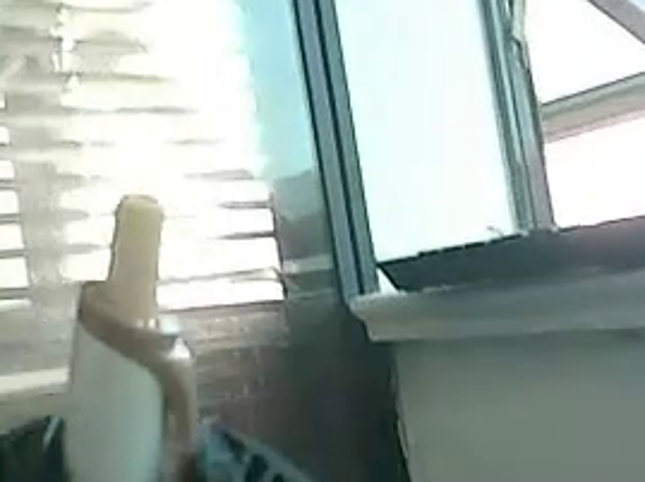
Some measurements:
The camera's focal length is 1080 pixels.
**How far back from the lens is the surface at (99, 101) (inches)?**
About 27.7 in

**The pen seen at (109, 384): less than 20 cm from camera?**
Yep

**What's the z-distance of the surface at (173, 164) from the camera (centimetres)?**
About 73.2 cm

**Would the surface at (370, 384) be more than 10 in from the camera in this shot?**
Yep

